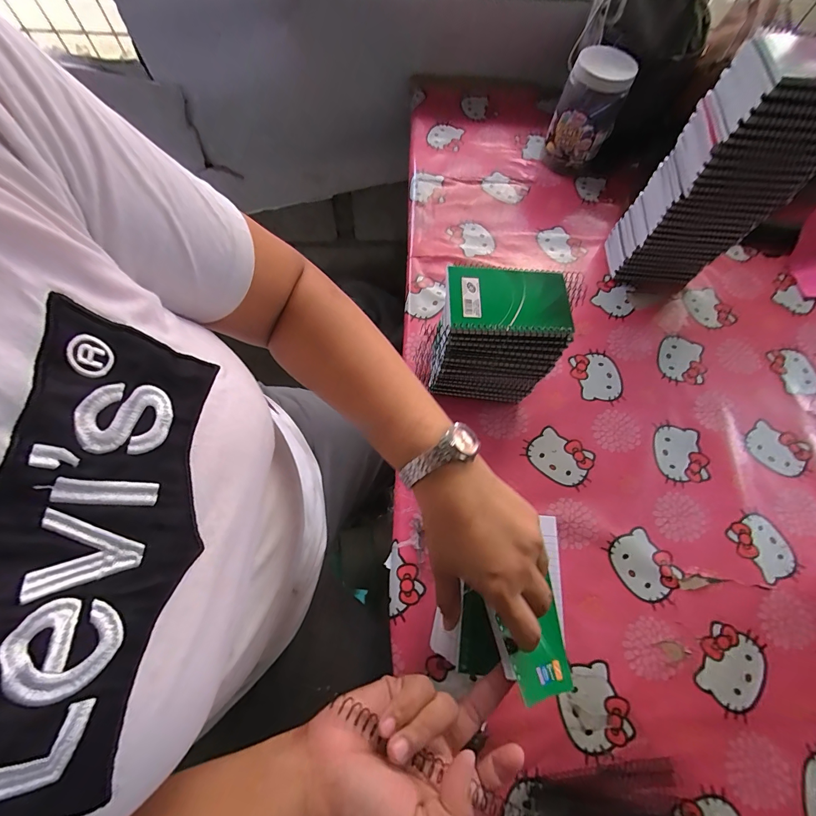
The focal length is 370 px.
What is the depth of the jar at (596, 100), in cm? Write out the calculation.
Edge pixels: (614, 47), (560, 171)
Real size ≈ 24.0 cm
Apparent size = √((614 - 560)² + (171 - 47)²) = 135 px
Depth = focal length · real size / apparent size = 370 · 24.0 / 135 = 65.8 cm
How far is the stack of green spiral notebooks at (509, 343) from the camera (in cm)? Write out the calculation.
Edge pixels: (436, 333), (573, 333)
Real size ≈ 17.4 cm
Apparent size = 573 - 436 = 137 px
Depth = focal length · real size / apparent size = 370 · 17.4 / 137 = 47.0 cm
